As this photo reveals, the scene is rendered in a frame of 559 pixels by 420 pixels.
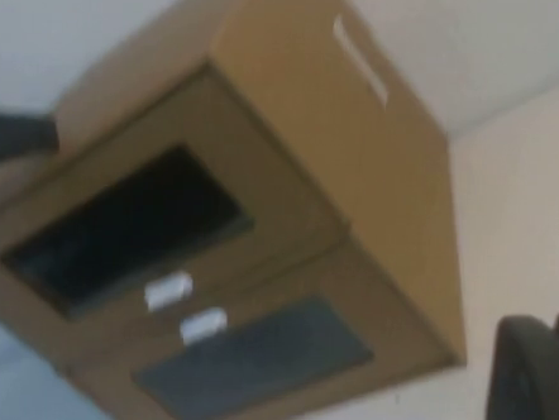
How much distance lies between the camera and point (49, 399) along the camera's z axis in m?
0.923

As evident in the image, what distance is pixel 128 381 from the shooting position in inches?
23.02

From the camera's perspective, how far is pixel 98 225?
488mm

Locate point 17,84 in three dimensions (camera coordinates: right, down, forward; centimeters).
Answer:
(-27.9, -13.4, 81.2)

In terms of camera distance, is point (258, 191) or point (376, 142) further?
point (376, 142)

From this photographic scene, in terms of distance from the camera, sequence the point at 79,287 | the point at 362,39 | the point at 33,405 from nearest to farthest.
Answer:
the point at 79,287, the point at 362,39, the point at 33,405

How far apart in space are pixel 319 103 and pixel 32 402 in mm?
631

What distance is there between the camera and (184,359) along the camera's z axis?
56.0 cm

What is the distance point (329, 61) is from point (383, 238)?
16.1 centimetres

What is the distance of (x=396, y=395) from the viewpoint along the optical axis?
0.545 m

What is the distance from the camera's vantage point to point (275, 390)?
0.565 meters

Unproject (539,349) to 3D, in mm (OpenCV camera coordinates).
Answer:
(34, 18, 101)

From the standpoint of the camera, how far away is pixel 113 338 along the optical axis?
0.555 metres

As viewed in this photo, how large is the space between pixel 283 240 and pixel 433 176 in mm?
246

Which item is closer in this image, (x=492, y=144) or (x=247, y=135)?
(x=247, y=135)

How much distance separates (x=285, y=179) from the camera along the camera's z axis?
1.464ft

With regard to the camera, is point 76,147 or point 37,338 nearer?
point 76,147

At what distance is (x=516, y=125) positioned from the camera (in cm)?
73.0

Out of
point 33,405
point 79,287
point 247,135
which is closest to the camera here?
point 247,135

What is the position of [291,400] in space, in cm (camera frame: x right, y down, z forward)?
(0.9, 14.3, 57.0)

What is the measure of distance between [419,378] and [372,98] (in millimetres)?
233

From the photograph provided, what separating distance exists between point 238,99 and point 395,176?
20.1 centimetres

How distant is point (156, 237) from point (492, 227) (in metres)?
0.289
